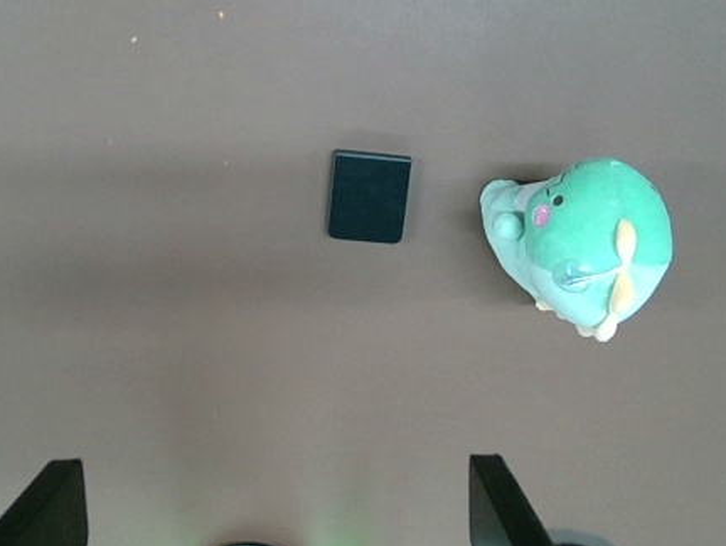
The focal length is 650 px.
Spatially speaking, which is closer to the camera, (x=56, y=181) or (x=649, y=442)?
(x=56, y=181)

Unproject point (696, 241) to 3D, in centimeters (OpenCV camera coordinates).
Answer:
(32.1, -3.1, 64.7)

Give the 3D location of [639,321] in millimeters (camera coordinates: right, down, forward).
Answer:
(275, 47, 672)

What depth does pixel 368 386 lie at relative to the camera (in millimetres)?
684

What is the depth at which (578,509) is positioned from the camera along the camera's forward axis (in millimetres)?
741

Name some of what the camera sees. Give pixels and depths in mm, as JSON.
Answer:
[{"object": "plush", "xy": [583, 243], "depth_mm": 463}]

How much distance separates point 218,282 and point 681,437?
20.07 inches

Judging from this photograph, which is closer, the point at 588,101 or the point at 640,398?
the point at 588,101

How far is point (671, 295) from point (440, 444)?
0.908ft

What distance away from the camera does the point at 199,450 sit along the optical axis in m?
0.701

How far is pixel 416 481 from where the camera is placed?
72.2 cm

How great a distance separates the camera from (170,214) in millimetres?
618

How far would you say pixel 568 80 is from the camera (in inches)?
23.38

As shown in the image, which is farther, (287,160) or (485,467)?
(287,160)

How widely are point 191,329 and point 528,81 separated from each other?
403 mm

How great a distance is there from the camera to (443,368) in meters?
0.680

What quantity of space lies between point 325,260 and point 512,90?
0.236 meters

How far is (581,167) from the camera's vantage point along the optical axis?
18.85 inches
